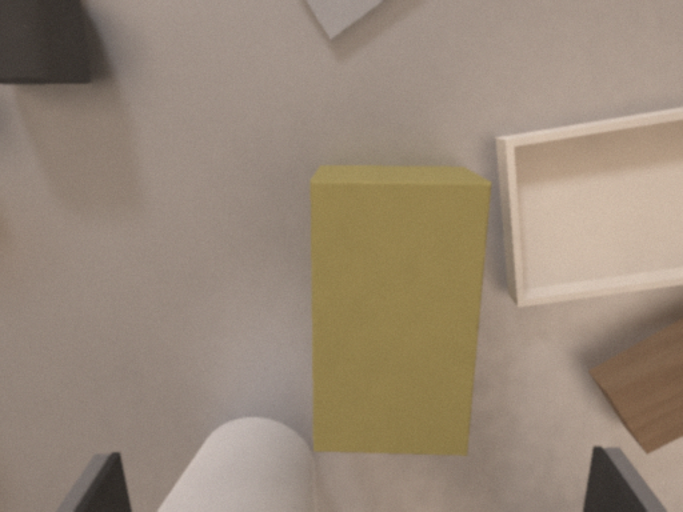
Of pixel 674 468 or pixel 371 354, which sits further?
pixel 674 468

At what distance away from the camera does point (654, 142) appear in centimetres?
19.8

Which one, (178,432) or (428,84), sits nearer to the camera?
(428,84)

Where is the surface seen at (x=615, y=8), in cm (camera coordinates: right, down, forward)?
(10.2, -9.2, 18.8)

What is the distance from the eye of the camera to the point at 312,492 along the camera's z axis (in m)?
0.22

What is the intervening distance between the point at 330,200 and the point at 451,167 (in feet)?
0.21

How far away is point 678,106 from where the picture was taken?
197 mm

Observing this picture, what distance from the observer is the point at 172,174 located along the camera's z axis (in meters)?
0.21

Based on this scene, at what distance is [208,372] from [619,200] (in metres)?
0.19

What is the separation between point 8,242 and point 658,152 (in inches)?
10.75

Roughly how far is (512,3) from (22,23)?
0.557 ft

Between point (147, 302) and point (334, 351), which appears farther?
point (147, 302)

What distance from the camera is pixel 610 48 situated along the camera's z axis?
0.19 meters

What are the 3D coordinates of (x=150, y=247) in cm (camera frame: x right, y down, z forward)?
(-8.3, -0.4, 22.1)

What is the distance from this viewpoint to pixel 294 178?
0.21m

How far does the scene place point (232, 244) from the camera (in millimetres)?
219

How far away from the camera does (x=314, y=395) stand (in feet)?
0.61
